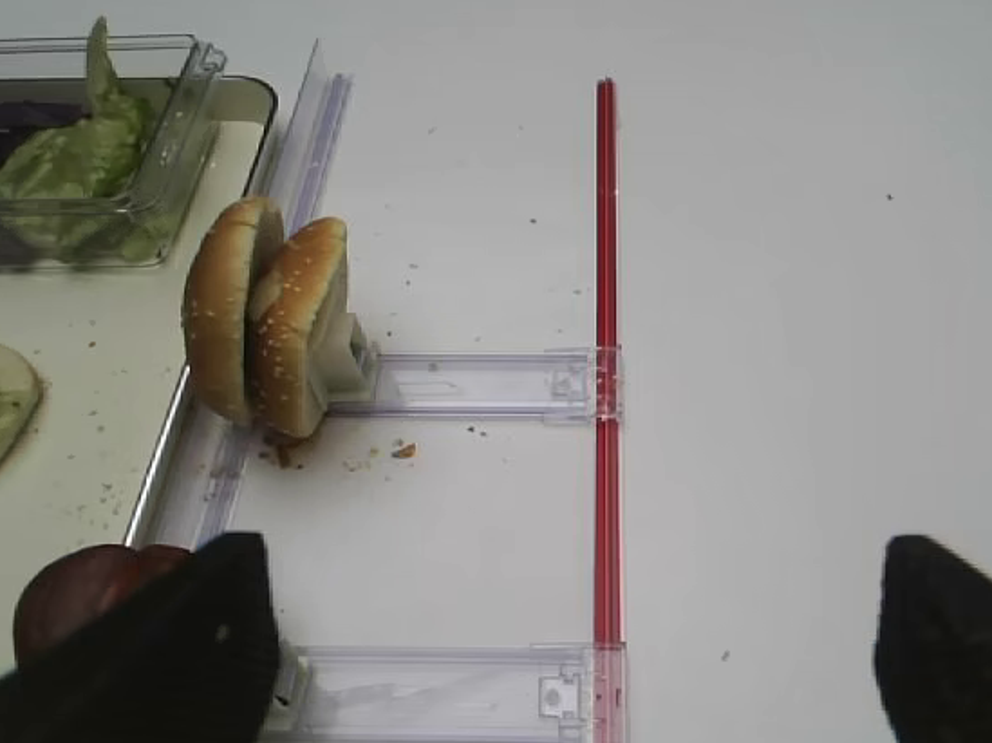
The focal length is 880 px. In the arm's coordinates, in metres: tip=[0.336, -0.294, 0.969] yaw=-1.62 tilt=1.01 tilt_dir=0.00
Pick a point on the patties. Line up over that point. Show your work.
Patties: at (78, 595)
Where the gripper would land: below the image
Error right in the image ≈ -0.164 m
Error up in the image ≈ 0.060 m
Image right, in the arm's axes = (cos(yaw), sin(yaw)) = (cos(-1.62), sin(-1.62)) = (-0.049, -0.999)
Image up, in the arm's axes = (-sin(yaw), cos(yaw)) = (0.999, -0.049)
Move = error right * image right + error up * image up = -0.164 * (-0.049, -0.999) + 0.060 * (0.999, -0.049) = (0.068, 0.161) m
Goal = tip + move = (0.336, -0.294) + (0.068, 0.161) = (0.404, -0.133) m
Distance to move = sqrt(0.068^2 + 0.161^2) = 0.175 m
Lined up before moving (within 0.02 m)? 0.175 >= 0.02, so no
